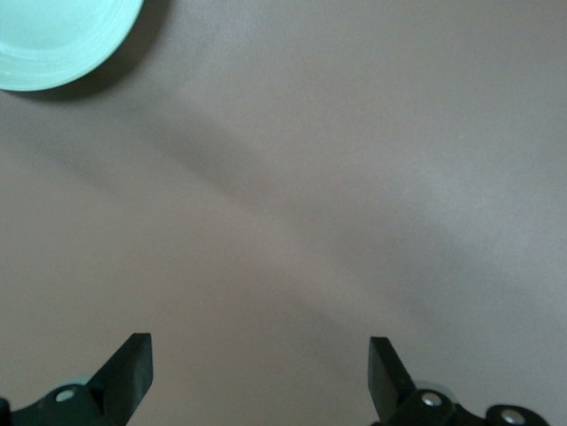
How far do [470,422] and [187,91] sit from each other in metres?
0.260

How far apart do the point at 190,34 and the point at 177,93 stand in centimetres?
4.2

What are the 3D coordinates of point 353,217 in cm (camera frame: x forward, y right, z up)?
(29.5, 5.6, -0.4)

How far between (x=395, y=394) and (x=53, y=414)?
0.320ft

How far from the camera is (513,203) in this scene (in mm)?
286

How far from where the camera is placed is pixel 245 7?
0.257 m

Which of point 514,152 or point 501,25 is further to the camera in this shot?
point 514,152

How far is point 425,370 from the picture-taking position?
332mm

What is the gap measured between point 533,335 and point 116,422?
338 millimetres

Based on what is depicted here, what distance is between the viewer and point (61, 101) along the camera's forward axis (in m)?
0.280

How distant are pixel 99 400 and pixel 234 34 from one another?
240mm

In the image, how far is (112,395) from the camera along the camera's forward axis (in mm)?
117

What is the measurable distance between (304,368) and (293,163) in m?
0.189

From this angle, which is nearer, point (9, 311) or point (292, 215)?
point (292, 215)

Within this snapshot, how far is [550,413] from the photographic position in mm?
338

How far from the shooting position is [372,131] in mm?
277

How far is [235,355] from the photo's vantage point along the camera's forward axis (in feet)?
1.100

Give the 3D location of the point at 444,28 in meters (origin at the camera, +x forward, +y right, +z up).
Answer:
(0.255, 0.113, 0.129)

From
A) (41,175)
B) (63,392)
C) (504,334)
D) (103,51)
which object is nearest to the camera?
(63,392)

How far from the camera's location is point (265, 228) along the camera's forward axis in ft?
0.988

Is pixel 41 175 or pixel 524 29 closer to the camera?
pixel 524 29

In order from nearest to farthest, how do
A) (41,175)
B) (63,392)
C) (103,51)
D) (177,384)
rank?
1. (63,392)
2. (103,51)
3. (41,175)
4. (177,384)

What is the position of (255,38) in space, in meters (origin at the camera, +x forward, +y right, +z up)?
(0.263, -0.020, 0.124)
